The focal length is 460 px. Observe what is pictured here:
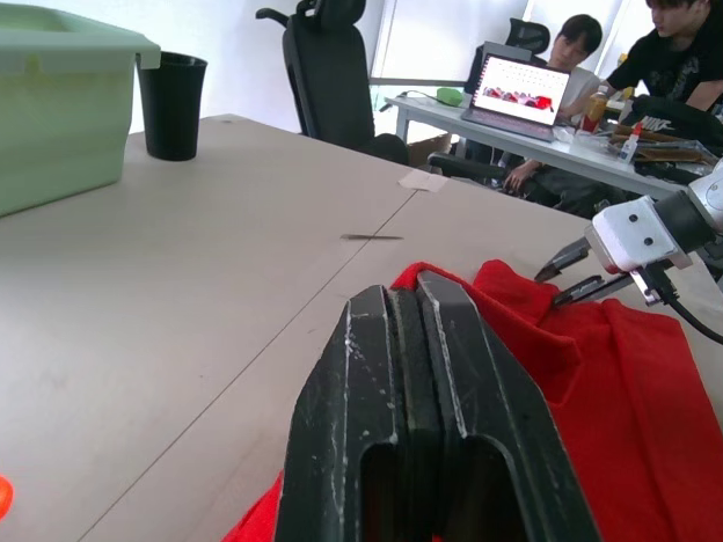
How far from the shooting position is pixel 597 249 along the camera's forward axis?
0.366 m

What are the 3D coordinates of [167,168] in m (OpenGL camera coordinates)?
(-0.239, 0.126, -0.558)

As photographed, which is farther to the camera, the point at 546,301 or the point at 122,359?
the point at 546,301

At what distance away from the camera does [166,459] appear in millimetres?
227

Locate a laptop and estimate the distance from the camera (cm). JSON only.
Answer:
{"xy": [520, 88], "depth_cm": 178.8}

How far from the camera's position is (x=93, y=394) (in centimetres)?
24.6

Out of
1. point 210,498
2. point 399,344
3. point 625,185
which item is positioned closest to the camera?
point 399,344

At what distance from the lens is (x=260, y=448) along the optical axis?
24.4 centimetres

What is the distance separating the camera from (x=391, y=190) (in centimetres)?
61.5

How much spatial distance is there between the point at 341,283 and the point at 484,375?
0.337 meters

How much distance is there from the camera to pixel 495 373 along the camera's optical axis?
64 millimetres

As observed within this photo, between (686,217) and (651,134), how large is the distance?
4.657 ft

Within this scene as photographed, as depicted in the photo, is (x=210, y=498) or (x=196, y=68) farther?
(x=196, y=68)

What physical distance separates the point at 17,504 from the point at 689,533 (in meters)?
0.321

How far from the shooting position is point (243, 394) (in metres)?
0.272

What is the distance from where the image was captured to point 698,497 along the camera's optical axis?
254 millimetres

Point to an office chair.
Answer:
(329, 65)

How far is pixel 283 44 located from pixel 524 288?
103.6cm

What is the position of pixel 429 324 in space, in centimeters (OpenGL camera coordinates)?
(1.1, -0.8, -7.1)
